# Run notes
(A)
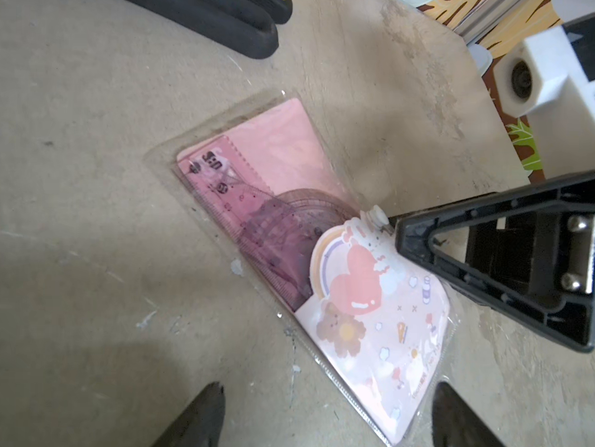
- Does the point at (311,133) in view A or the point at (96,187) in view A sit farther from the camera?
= point at (311,133) in view A
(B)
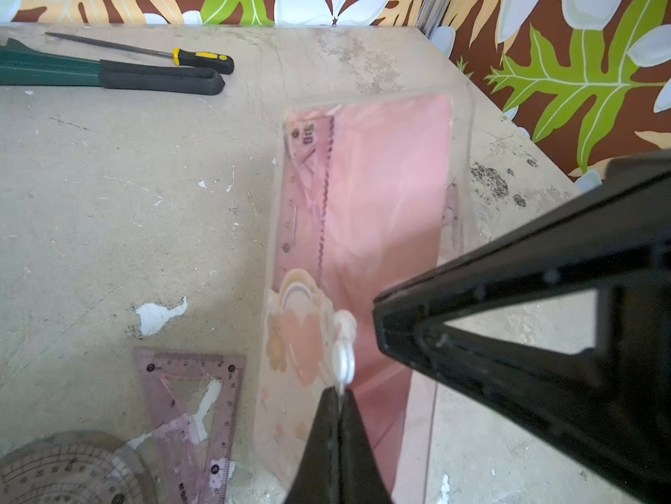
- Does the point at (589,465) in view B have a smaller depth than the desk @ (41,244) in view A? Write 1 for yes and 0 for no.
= 1
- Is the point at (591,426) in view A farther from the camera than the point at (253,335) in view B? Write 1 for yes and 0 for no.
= 1
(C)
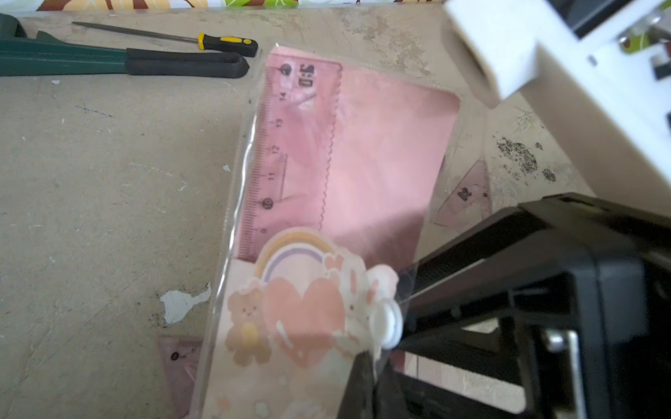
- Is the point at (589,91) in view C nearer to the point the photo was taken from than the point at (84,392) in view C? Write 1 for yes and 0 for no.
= 1
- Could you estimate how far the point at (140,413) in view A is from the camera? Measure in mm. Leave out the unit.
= 101
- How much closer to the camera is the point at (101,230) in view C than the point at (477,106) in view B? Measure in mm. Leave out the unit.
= 214
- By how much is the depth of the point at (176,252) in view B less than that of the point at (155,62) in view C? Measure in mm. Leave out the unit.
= 104
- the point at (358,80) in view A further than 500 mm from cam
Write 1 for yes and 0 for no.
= 0
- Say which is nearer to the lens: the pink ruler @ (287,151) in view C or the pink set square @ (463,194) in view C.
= pink ruler
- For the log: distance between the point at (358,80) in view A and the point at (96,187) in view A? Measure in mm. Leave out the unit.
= 198
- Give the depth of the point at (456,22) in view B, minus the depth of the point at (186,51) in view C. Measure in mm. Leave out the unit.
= 204
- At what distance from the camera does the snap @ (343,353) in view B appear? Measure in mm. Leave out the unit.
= 92
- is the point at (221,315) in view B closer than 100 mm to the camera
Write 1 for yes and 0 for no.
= 0
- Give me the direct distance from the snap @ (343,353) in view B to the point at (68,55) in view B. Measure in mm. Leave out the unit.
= 385
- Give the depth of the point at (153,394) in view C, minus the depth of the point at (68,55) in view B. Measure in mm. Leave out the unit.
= -82
